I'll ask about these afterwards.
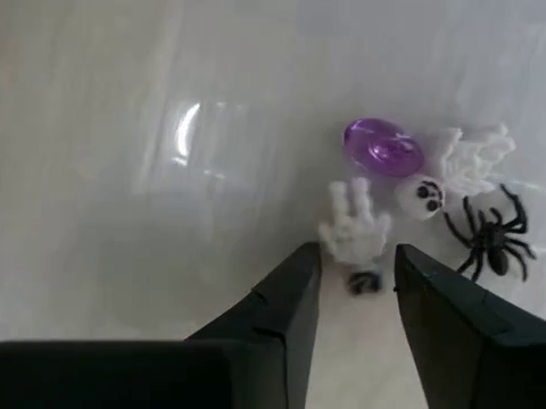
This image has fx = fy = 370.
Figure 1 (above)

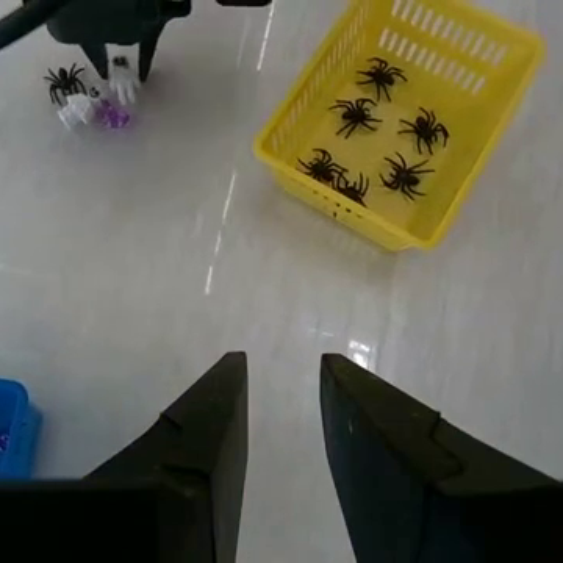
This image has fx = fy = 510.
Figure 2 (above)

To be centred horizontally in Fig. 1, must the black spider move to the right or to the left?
left
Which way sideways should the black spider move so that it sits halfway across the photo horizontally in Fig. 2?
left
